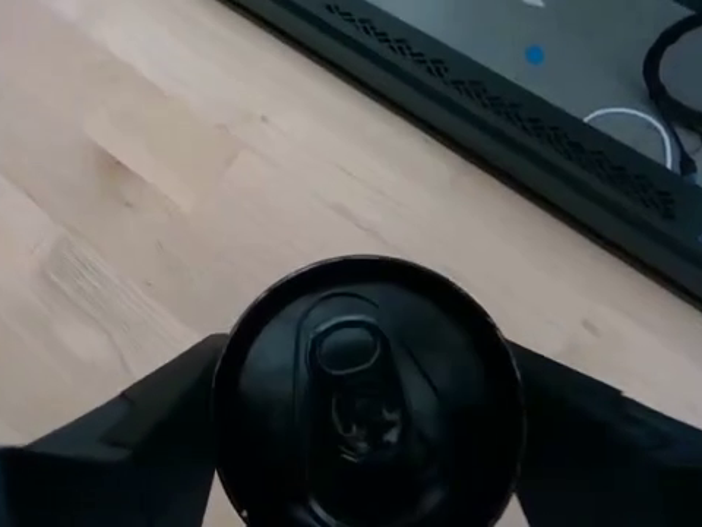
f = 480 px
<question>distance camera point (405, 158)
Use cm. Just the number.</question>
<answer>25.5</answer>
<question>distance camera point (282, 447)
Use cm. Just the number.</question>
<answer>8.4</answer>
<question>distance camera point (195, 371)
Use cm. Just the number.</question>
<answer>8.0</answer>
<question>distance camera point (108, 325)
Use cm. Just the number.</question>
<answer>23.3</answer>
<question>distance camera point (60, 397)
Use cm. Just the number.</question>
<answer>22.5</answer>
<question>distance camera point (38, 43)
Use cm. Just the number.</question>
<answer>26.7</answer>
